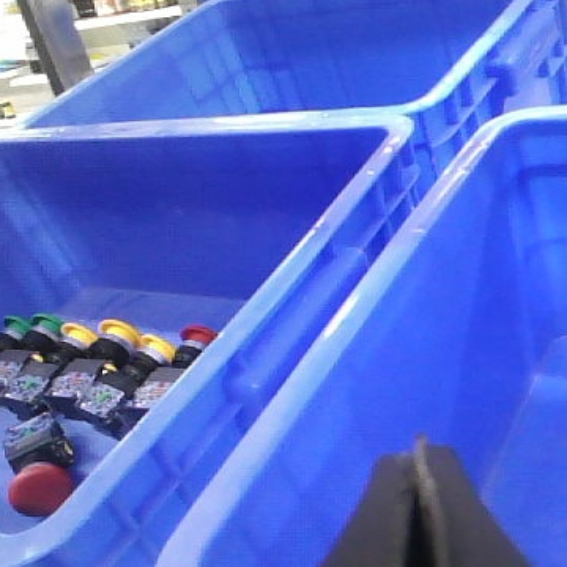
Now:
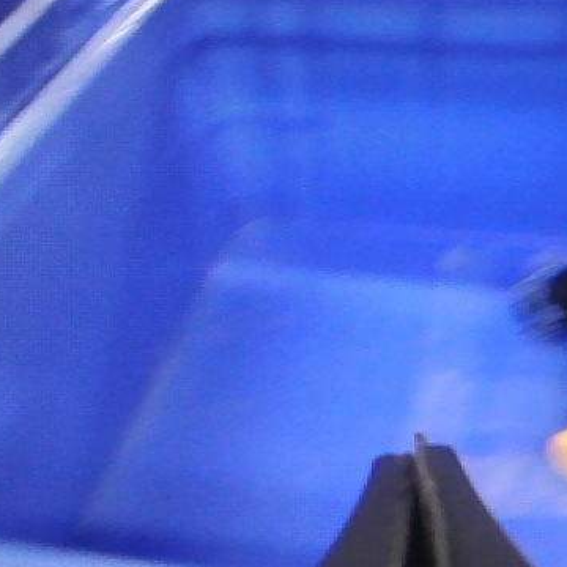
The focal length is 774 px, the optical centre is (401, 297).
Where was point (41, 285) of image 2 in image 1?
[400, 397]
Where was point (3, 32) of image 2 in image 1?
[367, 175]
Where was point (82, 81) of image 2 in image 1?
[436, 214]
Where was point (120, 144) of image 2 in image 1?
[461, 267]
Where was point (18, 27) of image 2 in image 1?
[377, 170]
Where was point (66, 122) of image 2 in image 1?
[424, 251]
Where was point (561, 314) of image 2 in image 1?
out of view
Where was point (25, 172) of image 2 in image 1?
[394, 296]
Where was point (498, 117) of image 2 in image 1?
out of view
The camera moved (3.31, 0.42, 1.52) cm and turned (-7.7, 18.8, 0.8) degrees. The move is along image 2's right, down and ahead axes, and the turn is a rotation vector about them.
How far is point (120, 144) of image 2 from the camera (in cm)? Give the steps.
In image 1: (461, 267)
Lens distortion: small
Corrected for the turn = (461, 267) rotated by (7.7, -18.8, -0.8) degrees = (200, 159)
Parallax in x = 200 - 120 = 80 px
Pixels from centre = 200 - 401 = -201 px
Depth = (focal length × move right - pixels from centre × move ahead) / parallax = (774 × 3.31 - (-201) × 1.52) / 80 = (2561.94 - (-305.52)) / 80 = 2867.46 / 80 = 35.8 cm
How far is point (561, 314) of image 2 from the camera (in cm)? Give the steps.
In image 1: out of view, so can't triangulate
Estimated depth ≈ 40.0 cm
